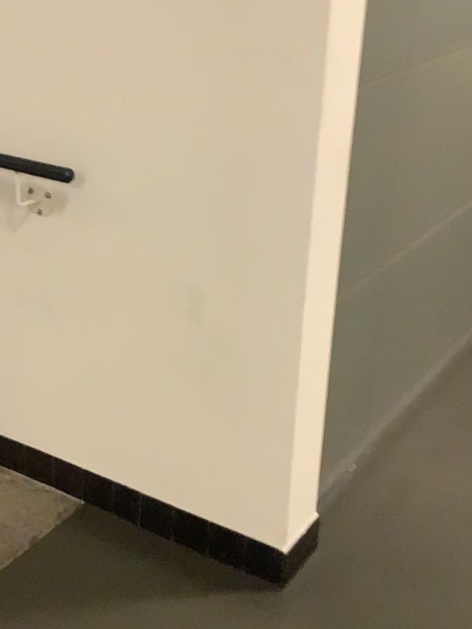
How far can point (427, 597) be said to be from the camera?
91.3 inches

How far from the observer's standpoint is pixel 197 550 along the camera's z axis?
240 cm

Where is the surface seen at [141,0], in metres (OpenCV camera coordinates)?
(-0.19, -0.64, 2.01)

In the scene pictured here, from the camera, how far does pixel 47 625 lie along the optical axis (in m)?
2.15

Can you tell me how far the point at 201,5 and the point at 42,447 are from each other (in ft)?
4.04

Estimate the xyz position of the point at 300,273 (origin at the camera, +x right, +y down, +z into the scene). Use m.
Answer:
(0.13, -0.08, 2.03)

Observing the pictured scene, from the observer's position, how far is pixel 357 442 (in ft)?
9.07

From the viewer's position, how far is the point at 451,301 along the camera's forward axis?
10.5 ft

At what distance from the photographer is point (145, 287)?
2.24 meters

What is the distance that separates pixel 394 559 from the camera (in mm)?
2438

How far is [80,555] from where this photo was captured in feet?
7.78

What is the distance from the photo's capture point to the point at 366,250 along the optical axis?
8.22ft

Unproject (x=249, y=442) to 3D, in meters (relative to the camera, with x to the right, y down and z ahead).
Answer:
(0.03, 0.28, 2.23)
